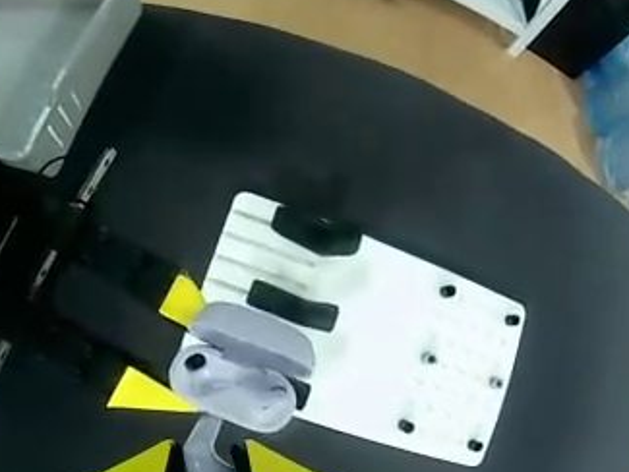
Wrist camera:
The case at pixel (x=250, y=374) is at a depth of 14.2 cm.
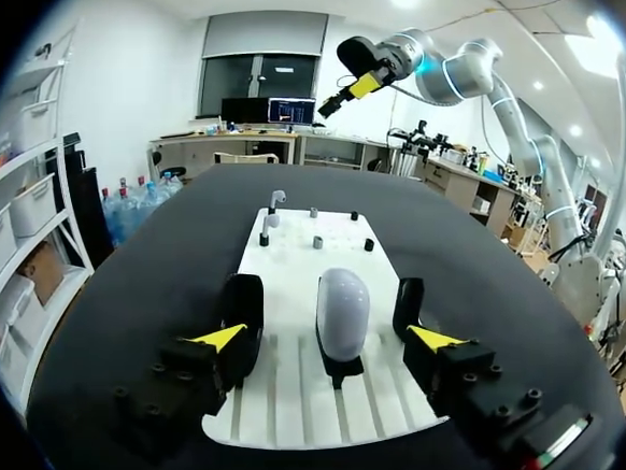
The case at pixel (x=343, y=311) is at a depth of 10.7 cm.
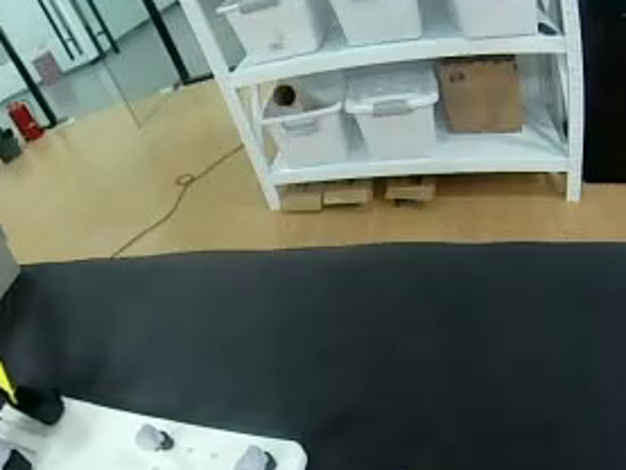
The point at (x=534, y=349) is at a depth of 30.3 cm.
